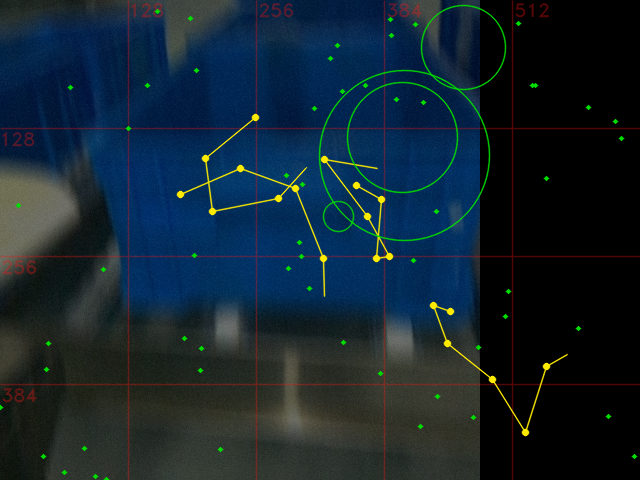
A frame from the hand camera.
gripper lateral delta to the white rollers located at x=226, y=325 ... Left by 0.016 m
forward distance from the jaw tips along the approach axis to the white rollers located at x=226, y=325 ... 0.284 m
